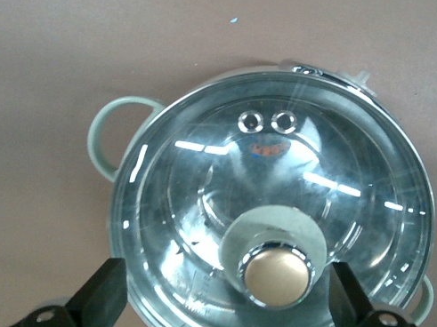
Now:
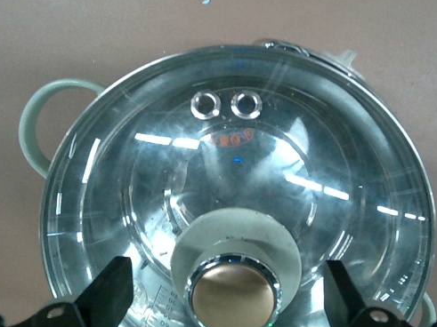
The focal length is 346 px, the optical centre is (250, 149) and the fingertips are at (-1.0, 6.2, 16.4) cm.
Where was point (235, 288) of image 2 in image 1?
[278, 267]
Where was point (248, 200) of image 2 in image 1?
[279, 198]
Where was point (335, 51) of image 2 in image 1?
[349, 68]
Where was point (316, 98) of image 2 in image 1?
[339, 115]
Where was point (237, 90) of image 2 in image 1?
[274, 108]
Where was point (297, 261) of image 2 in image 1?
[323, 247]
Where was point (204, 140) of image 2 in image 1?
[234, 147]
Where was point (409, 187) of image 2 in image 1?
[413, 186]
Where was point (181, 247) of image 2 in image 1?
[230, 236]
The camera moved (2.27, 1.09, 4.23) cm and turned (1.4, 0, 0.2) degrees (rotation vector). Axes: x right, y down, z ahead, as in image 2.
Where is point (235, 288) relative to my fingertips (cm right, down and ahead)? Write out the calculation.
In image 1: (278, 267)
Lens distortion: small
Without the rotation = (278, 267) rotated by (-1.4, 0, -0.2) degrees = (279, 276)
Parallax in x = 279 - 235 = 44 px
Pixels from centre = 279 - 250 = 29 px
Depth = (focal length × move right - pixels from centre × move ahead) / parallax = (346 × 2.27 - 29 × 4.23) / 44 = (785.42 - 122.67) / 44 = 662.75 / 44 = 15.1 cm
Right of the camera = (x - centre x) × depth / focal length = (235 - 250) × 15.1 / 346 = -0.7 cm
Down from the camera = (y - centre y) × depth / focal length = (288 - 149) × 15.1 / 346 = 6.1 cm
Offset = (right, down, depth) - fingertips = (-0.7, 6.1, 15.1) - (-1.0, 6.2, 16.4) = (0.3, -0.1, -1.3) cm
Between the fingers? yes
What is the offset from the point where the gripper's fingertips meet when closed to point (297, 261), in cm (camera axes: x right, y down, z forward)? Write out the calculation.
In image 1: (323, 247)
Lens distortion: small
Without the rotation = (323, 247) rotated by (-1.4, 0, -0.2) degrees = (324, 256)
Parallax in x = 324 - 297 = 27 px
Pixels from centre = 324 - 250 = 74 px
Depth = (focal length × move right - pixels from centre × move ahead) / parallax = (346 × 2.27 - 74 × 4.23) / 27 = (785.42 - 313.02) / 27 = 472.4 / 27 = 17.5 cm
Right of the camera = (x - centre x) × depth / focal length = (297 - 250) × 17.5 / 346 = 2.4 cm
Down from the camera = (y - centre y) × depth / focal length = (261 - 149) × 17.5 / 346 = 5.7 cm
Offset = (right, down, depth) - fingertips = (2.4, 5.7, 17.5) - (-1.0, 6.2, 16.4) = (3.4, -0.5, 1.1) cm
Between the fingers? maybe
